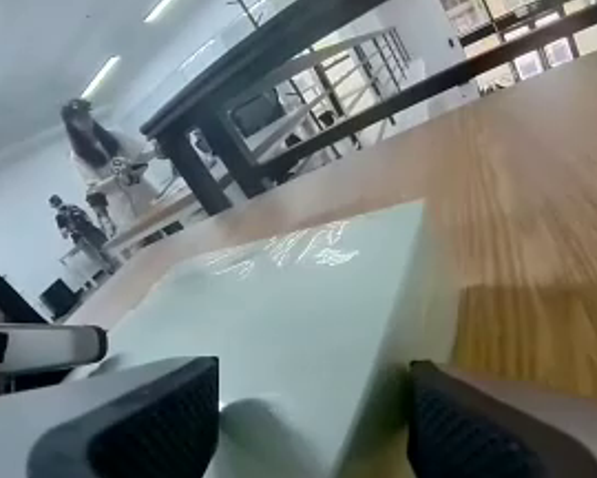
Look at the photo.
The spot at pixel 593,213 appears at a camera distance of 16.2cm.
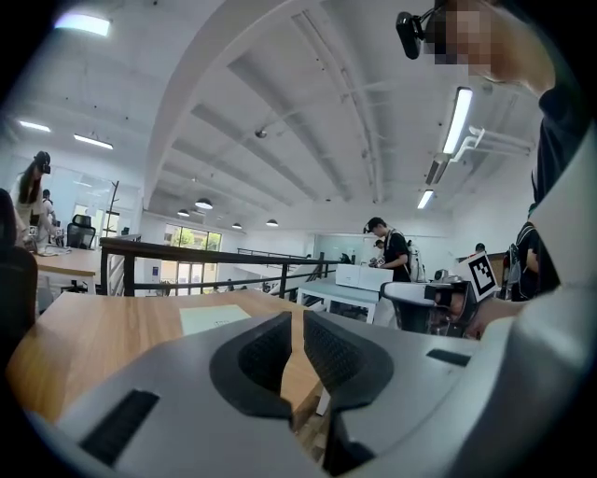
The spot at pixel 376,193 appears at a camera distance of 443.2cm.
